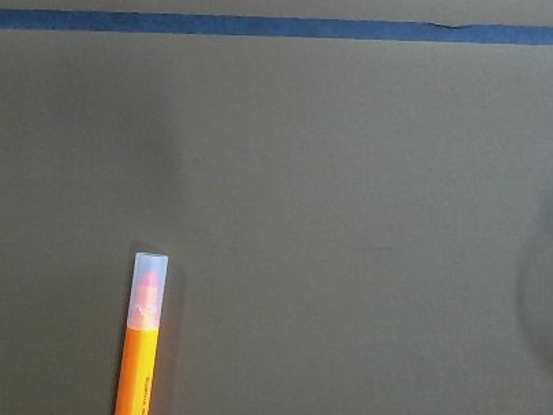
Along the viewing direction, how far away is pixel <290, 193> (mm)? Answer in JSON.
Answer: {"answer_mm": 326}
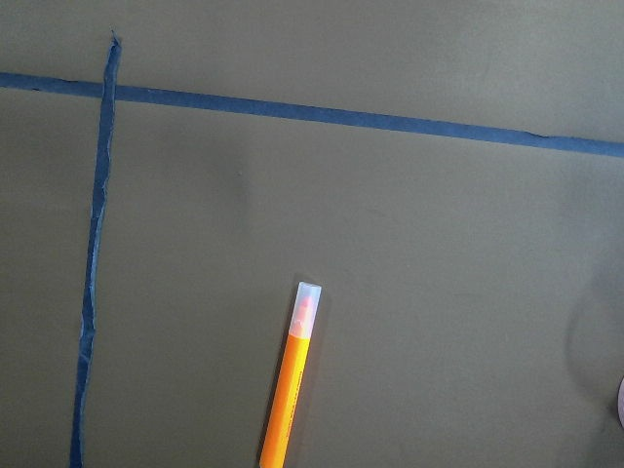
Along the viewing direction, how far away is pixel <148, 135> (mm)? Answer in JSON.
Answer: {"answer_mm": 306}
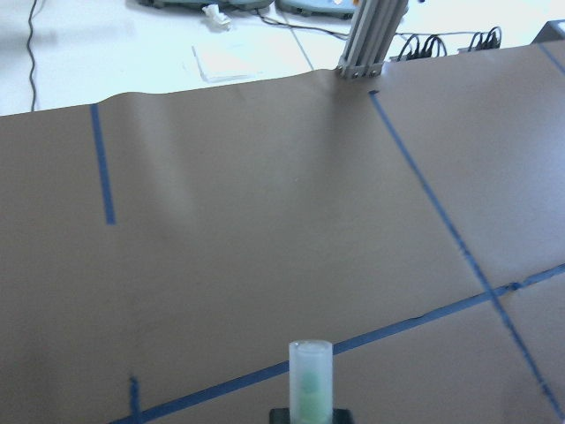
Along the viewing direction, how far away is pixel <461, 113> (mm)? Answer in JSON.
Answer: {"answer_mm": 652}
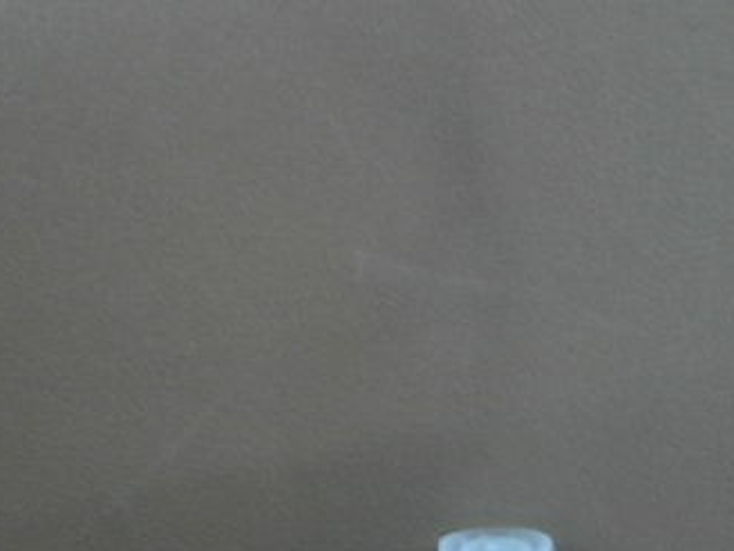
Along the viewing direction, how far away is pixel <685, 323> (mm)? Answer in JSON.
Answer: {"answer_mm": 148}
